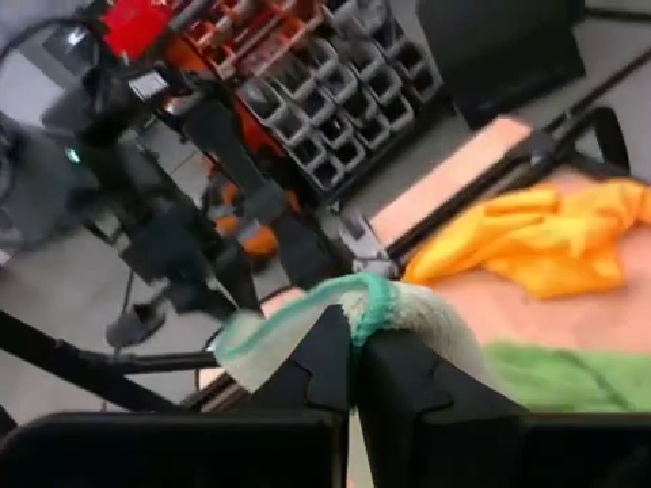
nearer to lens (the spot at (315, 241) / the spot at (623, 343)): spot at (623, 343)
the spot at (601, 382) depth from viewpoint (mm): 423
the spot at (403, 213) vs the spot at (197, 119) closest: spot at (197, 119)
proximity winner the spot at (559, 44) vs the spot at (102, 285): spot at (559, 44)
